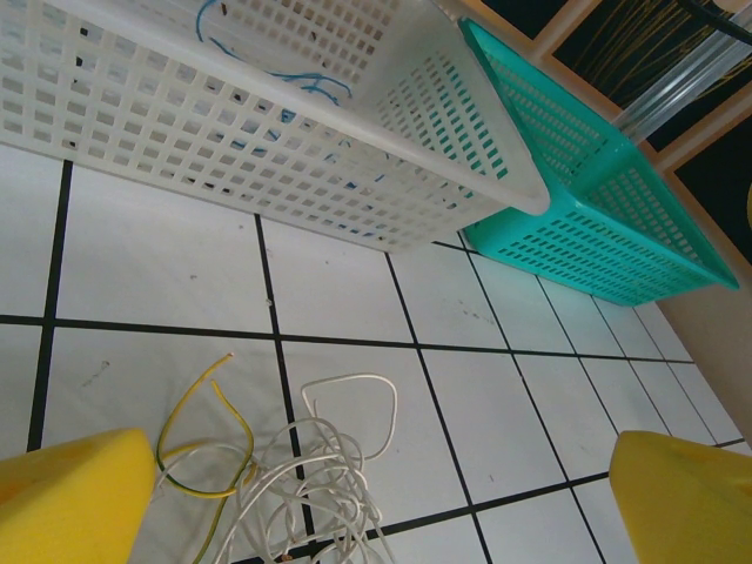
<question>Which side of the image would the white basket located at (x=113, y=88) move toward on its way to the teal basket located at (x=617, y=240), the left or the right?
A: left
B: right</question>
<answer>B</answer>
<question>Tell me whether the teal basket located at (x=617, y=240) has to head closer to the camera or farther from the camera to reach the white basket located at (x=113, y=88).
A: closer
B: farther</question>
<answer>A</answer>
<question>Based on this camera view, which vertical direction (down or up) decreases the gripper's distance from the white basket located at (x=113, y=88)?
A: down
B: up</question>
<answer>B</answer>
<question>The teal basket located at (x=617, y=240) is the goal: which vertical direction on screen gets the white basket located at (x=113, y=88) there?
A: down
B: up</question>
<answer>A</answer>
